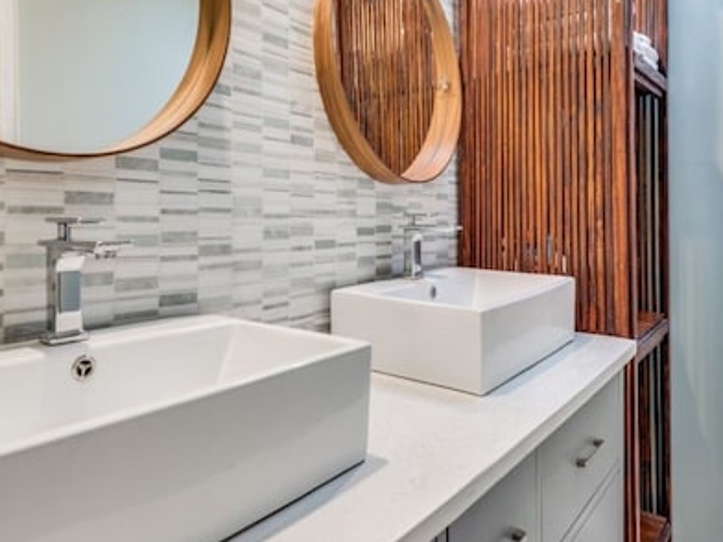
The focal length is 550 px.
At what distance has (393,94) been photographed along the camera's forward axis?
1.38 meters

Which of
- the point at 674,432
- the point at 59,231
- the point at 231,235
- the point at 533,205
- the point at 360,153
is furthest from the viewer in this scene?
the point at 674,432

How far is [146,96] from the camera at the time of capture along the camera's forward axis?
2.98 ft

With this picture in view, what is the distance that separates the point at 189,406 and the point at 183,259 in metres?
0.51

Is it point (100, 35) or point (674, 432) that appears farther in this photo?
point (674, 432)

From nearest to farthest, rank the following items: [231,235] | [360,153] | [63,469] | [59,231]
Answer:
[63,469] → [59,231] → [231,235] → [360,153]

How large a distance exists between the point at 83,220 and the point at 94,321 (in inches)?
7.1

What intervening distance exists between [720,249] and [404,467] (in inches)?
60.5

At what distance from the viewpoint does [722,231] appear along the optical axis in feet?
5.57

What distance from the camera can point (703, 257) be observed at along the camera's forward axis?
68.6 inches

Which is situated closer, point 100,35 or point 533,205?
point 100,35

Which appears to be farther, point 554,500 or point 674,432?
point 674,432

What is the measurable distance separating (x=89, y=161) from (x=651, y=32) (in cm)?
178

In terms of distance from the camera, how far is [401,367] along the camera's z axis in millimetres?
1068

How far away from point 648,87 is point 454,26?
0.62 meters

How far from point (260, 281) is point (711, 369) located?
153cm

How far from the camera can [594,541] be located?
3.81ft

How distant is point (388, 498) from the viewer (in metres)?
0.64

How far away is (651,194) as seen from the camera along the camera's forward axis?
71.2 inches

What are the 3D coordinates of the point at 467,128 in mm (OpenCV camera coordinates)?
(320, -430, 1590)

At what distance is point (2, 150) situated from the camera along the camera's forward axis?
767 millimetres

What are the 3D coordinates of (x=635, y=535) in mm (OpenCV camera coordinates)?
(690, 656, 1394)

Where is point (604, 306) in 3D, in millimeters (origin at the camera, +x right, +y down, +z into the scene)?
(623, 90, 1370)
